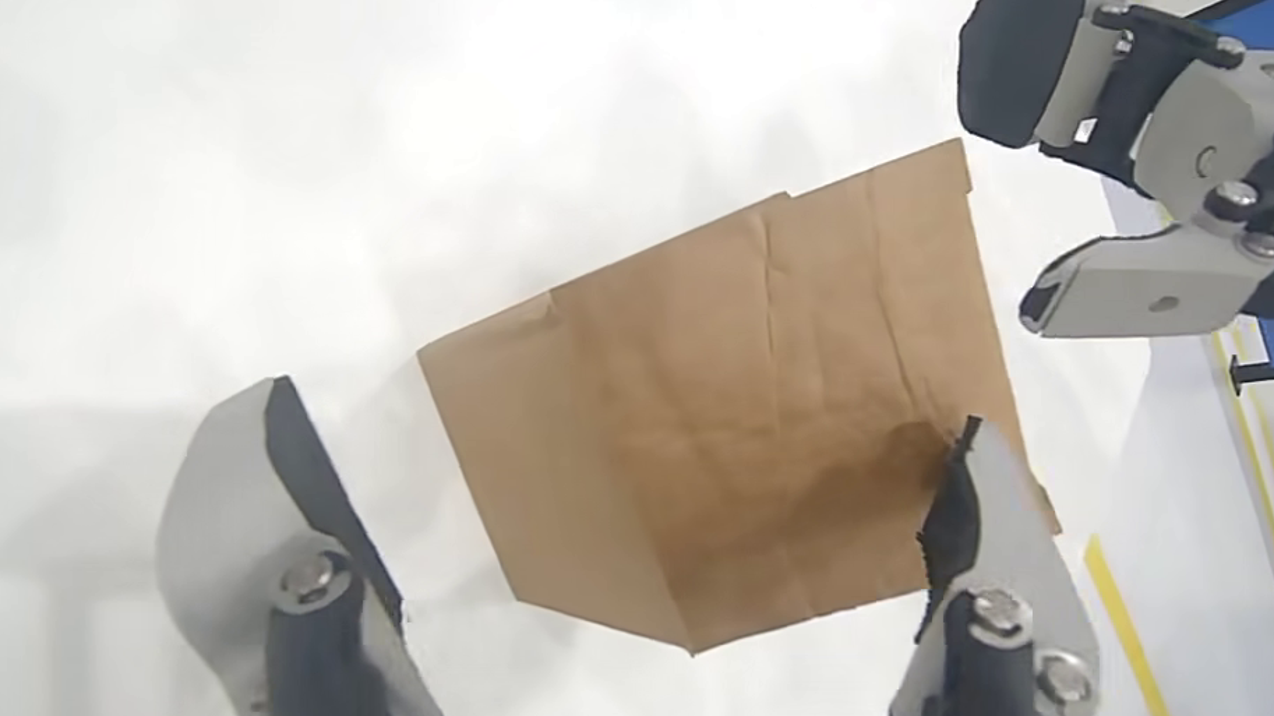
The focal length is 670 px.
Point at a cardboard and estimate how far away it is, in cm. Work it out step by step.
Location: (701, 443)
Endpoints: (685, 235), (805, 618)
Span in the image = √((805 - 685)² + (618 - 235)²) = 401 px
Actual span ≈ 7.8 cm
Distance = focal length × actual span / span in the image = 670 × 7.8 / 401 = 13.0 cm
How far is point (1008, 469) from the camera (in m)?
0.105
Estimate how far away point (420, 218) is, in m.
0.187
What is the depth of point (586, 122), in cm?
22.5
